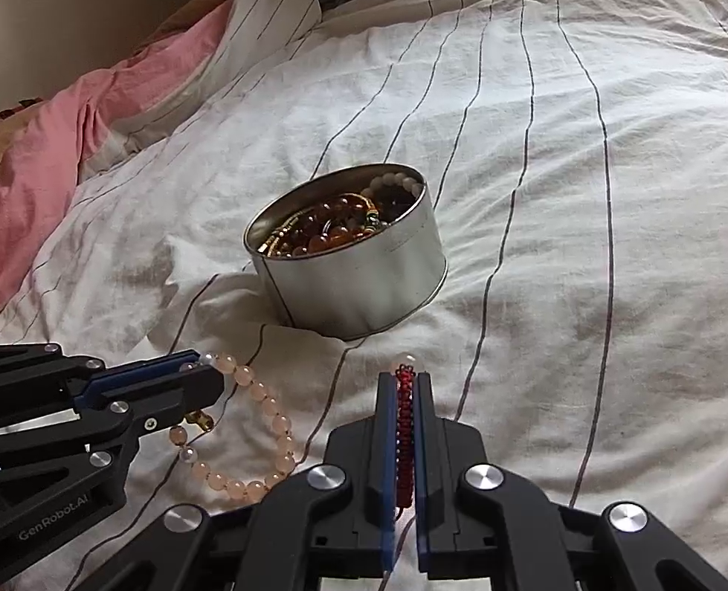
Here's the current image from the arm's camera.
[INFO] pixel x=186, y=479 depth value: 18.3 centimeters
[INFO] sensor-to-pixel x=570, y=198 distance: 22.7 centimeters
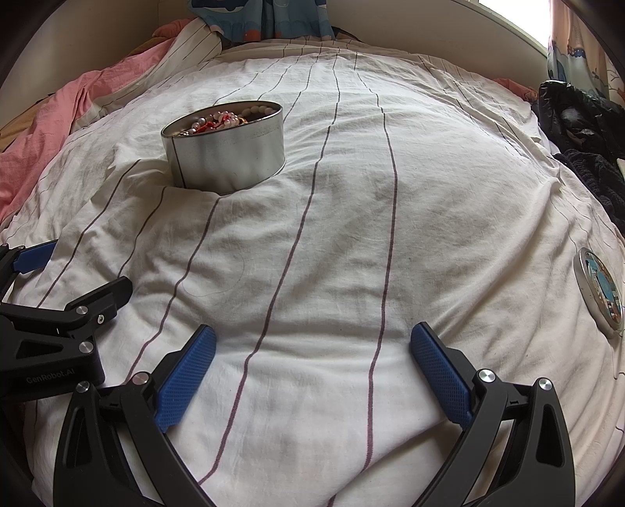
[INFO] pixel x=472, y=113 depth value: 36.9 centimeters
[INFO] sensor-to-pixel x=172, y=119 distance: 22.0 centimeters
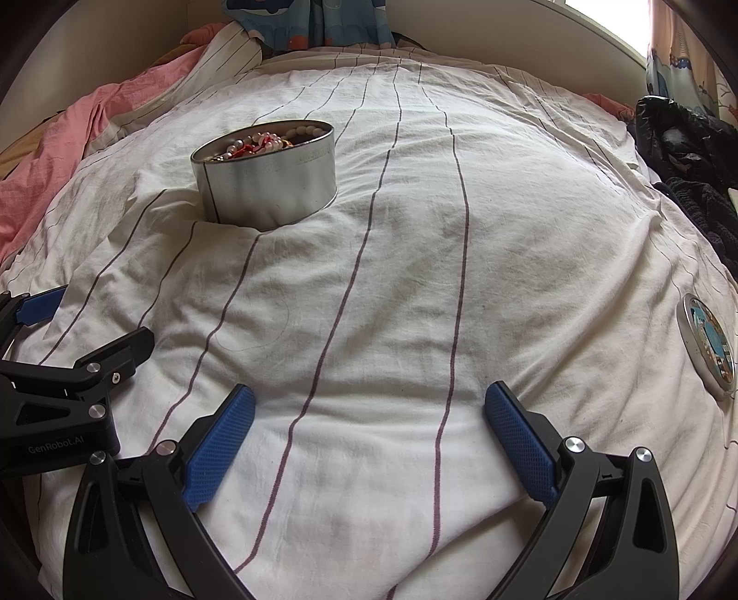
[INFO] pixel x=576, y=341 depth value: 10.8 centimeters
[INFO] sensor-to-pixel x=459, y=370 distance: 11.1 centimeters
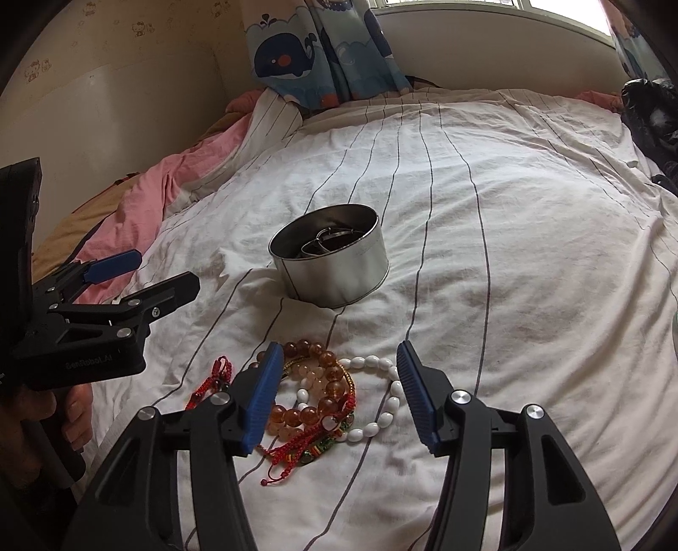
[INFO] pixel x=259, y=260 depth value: 27.7 centimeters
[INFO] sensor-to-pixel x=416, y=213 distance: 26.7 centimeters
